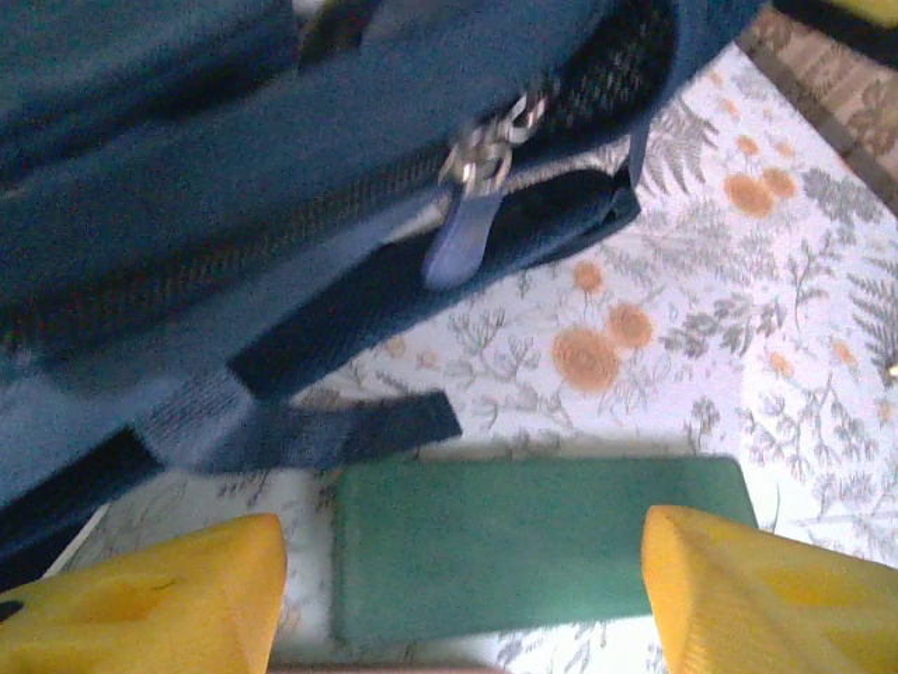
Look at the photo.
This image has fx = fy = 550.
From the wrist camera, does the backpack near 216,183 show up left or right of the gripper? The backpack near 216,183? left.
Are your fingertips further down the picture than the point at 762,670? No.
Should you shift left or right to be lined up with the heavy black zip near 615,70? That's right.
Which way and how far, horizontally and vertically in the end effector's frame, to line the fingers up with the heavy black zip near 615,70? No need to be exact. You'd move 2 centimeters right and 7 centimeters up.
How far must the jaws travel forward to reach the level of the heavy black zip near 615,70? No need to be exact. 3 centimeters along the approach axis.
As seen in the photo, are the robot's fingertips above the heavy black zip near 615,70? No.
